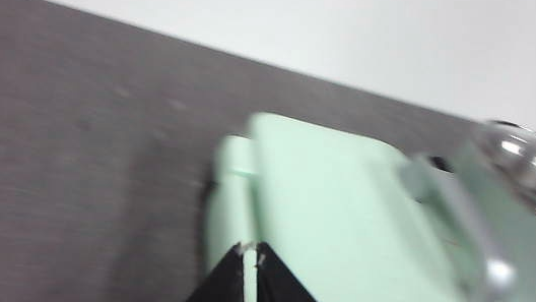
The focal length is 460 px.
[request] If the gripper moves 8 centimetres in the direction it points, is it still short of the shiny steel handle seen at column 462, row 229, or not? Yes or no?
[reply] Yes.
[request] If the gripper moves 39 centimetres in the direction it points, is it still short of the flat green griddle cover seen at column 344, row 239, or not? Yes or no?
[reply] No.
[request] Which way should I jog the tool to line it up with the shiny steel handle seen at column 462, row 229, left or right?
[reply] Right.
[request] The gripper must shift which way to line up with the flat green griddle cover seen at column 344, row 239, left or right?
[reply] Right.
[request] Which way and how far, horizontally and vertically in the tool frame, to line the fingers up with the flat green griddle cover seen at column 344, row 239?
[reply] Right: 6.4 centimetres and down: 10.0 centimetres.
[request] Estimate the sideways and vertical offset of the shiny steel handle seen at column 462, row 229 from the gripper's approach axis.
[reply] Right: 14.9 centimetres and down: 9.8 centimetres.
